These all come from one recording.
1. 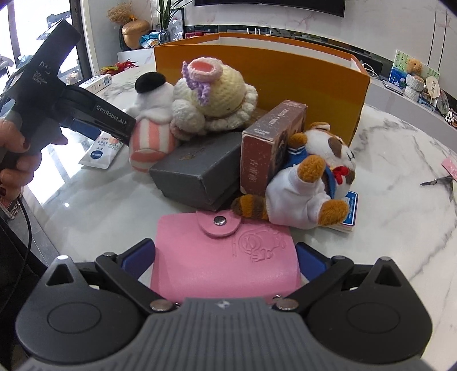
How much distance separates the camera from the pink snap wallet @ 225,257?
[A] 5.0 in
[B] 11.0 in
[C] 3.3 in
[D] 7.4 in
A
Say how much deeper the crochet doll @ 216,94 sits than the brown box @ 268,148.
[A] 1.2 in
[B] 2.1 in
A
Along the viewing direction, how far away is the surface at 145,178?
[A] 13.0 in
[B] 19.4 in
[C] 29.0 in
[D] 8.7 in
D
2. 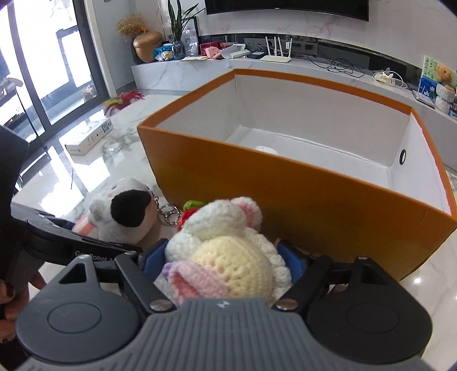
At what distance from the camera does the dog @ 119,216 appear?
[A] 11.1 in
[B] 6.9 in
B
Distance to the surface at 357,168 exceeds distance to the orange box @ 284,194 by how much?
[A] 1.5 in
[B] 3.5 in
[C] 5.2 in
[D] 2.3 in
C
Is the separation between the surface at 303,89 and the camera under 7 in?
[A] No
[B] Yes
A
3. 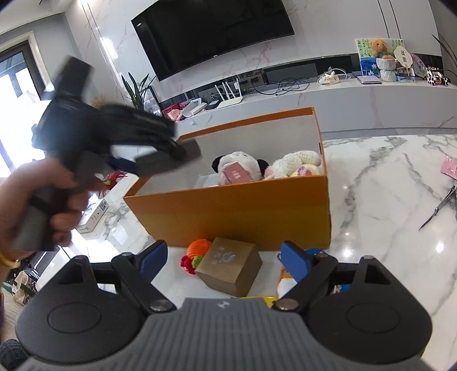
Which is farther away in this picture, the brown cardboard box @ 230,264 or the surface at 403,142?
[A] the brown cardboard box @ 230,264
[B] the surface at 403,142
B
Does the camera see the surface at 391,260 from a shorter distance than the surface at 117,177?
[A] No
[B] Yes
B
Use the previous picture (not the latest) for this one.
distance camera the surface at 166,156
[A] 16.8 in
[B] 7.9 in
B
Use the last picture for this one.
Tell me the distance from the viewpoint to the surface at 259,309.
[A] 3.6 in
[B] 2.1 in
B
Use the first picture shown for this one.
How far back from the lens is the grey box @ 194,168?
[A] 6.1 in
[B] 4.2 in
A
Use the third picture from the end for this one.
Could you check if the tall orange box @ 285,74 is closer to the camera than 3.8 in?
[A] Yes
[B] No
B
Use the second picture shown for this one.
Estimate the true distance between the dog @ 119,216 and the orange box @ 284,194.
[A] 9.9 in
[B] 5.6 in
B
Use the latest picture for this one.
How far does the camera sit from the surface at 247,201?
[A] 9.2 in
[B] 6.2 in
A
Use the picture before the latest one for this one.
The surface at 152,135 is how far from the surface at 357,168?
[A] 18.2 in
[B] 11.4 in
B
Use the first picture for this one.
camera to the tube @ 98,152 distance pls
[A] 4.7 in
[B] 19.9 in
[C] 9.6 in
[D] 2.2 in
C
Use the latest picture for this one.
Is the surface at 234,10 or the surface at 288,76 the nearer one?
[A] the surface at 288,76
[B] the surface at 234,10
B
